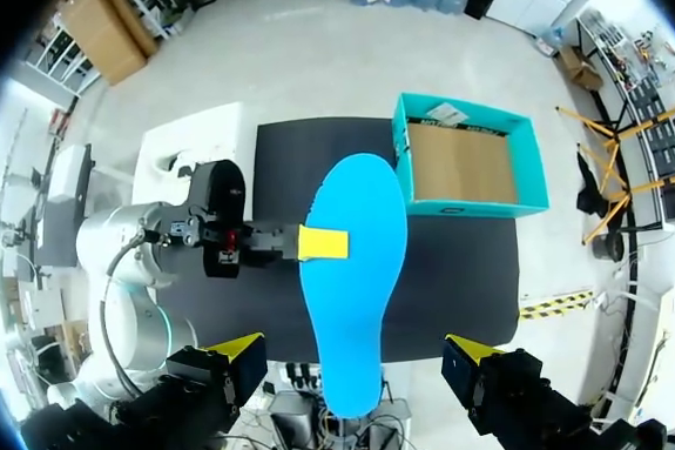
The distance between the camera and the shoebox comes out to 66 cm.
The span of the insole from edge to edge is 8 cm.
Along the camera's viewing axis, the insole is 21 cm out.
